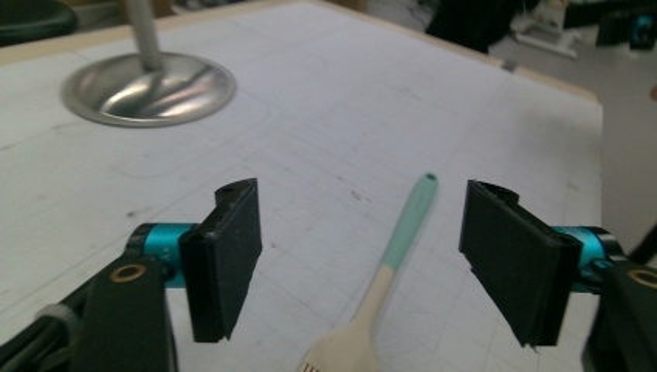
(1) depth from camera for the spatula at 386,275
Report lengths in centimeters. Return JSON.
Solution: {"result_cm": 19.9}
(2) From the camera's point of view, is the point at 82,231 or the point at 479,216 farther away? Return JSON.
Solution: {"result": "point at 82,231"}
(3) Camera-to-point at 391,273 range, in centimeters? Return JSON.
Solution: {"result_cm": 20.0}
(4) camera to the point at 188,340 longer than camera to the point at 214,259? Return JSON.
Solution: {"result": true}
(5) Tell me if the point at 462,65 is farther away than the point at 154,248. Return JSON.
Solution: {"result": true}
